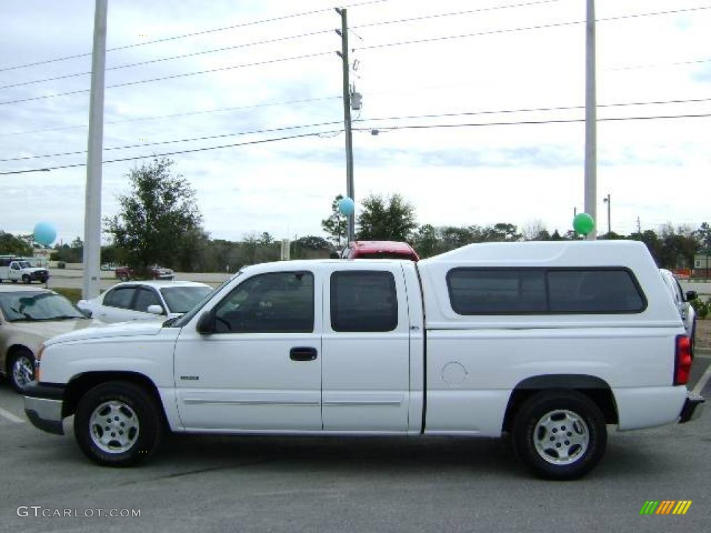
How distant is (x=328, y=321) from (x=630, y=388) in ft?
8.11

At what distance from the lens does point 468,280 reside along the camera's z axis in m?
5.93

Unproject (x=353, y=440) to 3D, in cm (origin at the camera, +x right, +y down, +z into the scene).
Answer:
(-2, 175, 716)

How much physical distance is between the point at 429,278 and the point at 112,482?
302 cm

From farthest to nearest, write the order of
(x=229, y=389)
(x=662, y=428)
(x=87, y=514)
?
(x=662, y=428) > (x=229, y=389) > (x=87, y=514)

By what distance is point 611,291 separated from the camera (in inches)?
231

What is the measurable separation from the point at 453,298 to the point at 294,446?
232 centimetres

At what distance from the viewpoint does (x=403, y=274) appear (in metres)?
5.93

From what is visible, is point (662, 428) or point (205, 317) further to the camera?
point (662, 428)

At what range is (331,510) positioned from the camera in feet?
16.5

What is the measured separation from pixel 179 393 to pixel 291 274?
4.42 feet

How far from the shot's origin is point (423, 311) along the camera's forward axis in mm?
5793

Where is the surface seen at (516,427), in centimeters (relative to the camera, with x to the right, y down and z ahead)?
(129, 129, 573)

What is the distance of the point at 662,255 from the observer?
73625 millimetres

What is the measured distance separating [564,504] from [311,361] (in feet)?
7.15

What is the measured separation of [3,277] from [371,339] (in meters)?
50.9

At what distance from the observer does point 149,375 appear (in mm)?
5930

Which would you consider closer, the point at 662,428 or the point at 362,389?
the point at 362,389

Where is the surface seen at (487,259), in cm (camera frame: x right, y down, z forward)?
(111, -6, 601)

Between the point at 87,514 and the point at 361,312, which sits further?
the point at 361,312

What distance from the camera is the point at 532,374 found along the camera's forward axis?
5.67m

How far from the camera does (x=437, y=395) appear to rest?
5684 millimetres

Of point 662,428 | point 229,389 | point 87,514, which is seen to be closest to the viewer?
point 87,514
